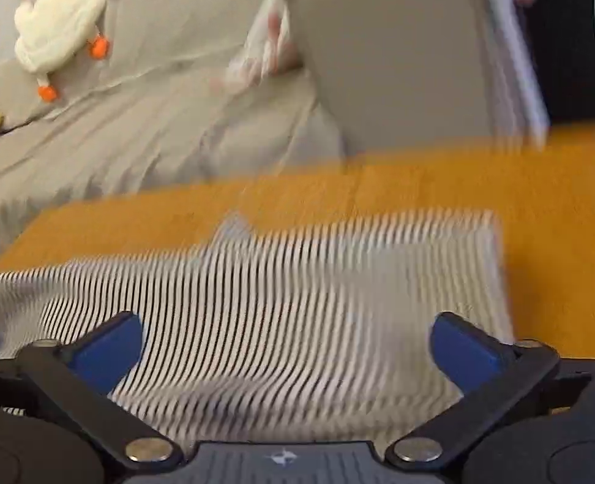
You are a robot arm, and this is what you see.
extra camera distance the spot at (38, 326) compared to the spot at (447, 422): 13.3 centimeters
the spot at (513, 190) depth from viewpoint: 24.9 centimeters
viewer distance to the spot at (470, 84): 53.2 centimeters
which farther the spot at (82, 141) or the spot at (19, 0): The spot at (19, 0)
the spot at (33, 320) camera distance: 20.2 centimeters
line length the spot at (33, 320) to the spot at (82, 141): 83.7 centimeters
